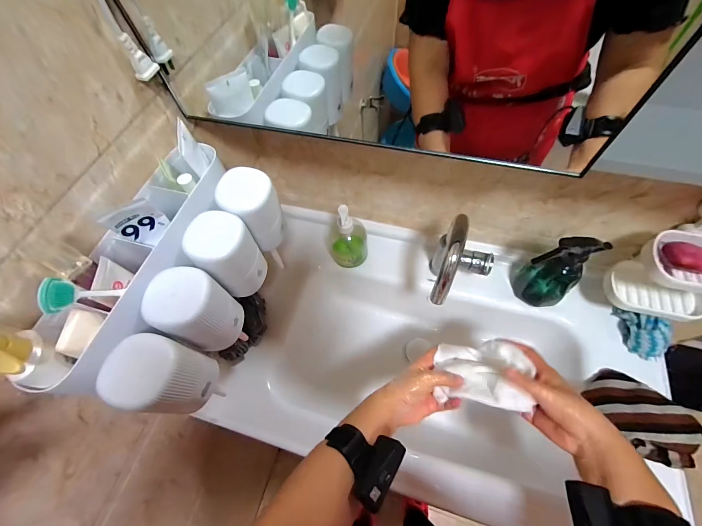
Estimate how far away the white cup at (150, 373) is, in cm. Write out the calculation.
Edges: (99, 370), (218, 379)
Actual span ≈ 12.5 cm
Apparent span = √((218 - 99)² + (379 - 370)²) = 119 px
Focal length ≈ 300 px
Depth = focal length × actual span / apparent span = 300 × 12.5 / 119 = 31.5 cm
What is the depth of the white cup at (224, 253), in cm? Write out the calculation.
Edges: (191, 221), (264, 279)
Actual span ≈ 11.8 cm
Apparent span = √((264 - 191)² + (279 - 221)²) = 93 px
Depth = focal length × actual span / apparent span = 300 × 11.8 / 93 = 38.1 cm
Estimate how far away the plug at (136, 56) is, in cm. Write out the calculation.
Edges: (117, 37), (155, 75)
Actual span ≈ 5.6 cm
Apparent span = √((155 - 117)² + (75 - 37)²) = 54 px
Depth = focal length × actual span / apparent span = 300 × 5.6 / 54 = 31.1 cm
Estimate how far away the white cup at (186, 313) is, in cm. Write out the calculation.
Edges: (144, 292), (245, 337)
Actual span ≈ 12.5 cm
Apparent span = √((245 - 144)² + (337 - 292)²) = 111 px
Depth = focal length × actual span / apparent span = 300 × 12.5 / 111 = 33.8 cm
